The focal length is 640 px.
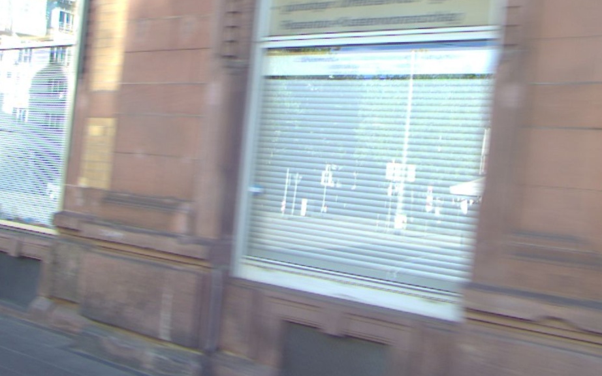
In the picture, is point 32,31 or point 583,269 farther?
point 32,31

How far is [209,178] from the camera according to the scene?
15.0 ft

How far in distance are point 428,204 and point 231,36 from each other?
1803 mm

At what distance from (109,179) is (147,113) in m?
0.77

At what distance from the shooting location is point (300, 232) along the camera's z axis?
178 inches

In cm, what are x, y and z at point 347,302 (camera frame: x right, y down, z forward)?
(30, 72, 421)

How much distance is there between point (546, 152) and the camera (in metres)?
3.41

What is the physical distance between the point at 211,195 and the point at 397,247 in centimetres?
136

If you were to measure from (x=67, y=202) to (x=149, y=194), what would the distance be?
54.8 inches

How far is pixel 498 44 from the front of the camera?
373 centimetres

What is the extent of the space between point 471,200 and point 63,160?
404 centimetres

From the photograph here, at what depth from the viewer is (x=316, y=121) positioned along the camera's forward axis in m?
4.51

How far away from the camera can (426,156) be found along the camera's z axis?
4.07 metres

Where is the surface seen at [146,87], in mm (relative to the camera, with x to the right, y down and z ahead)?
(-1186, -740, 4948)

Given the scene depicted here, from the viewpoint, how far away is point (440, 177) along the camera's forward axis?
3981 mm

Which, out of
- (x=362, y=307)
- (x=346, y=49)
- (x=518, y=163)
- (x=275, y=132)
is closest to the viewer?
(x=518, y=163)

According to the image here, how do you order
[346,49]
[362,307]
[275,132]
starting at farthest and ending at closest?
[275,132] > [346,49] > [362,307]

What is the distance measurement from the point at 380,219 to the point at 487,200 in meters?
0.85

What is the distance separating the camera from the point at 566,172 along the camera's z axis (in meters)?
3.34

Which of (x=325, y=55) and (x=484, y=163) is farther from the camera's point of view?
(x=325, y=55)

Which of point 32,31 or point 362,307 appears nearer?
point 362,307

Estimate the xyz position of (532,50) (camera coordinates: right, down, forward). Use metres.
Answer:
(1.24, -0.71, 3.48)

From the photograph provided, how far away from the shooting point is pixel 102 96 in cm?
569
